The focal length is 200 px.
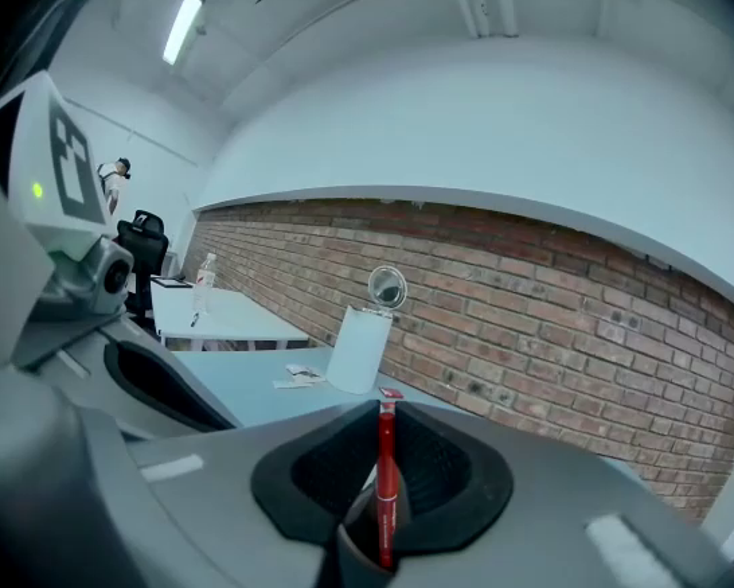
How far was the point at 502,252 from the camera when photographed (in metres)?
0.567

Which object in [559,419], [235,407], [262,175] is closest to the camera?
[235,407]

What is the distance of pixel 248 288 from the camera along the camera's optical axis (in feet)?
4.230

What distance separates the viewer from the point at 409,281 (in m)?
0.715

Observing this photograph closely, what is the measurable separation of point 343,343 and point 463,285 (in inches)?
16.43

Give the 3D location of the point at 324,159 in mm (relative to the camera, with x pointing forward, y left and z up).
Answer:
(894, 215, 654)

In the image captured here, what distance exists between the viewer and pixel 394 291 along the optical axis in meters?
0.588

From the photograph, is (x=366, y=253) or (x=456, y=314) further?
(x=366, y=253)

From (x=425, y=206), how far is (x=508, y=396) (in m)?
0.720

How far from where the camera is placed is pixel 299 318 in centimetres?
97.1

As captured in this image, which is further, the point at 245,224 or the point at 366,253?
the point at 245,224

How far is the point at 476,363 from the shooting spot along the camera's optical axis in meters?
0.550

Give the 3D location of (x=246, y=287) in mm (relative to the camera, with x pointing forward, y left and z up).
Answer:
(1306, 827, 52)

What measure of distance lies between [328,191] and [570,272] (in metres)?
0.992

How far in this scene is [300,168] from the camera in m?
0.990

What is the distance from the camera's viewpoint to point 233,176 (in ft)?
5.094

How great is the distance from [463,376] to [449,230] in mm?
496

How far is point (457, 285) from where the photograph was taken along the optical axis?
2.050 ft

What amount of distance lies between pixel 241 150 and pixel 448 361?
2447 millimetres

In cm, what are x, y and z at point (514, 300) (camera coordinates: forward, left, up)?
(52.6, -44.6, -1.7)

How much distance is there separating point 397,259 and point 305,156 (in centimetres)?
79.9

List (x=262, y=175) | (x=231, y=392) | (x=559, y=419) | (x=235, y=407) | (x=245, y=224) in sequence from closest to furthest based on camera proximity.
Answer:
(x=235, y=407) < (x=231, y=392) < (x=559, y=419) < (x=262, y=175) < (x=245, y=224)

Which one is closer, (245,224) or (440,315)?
(440,315)
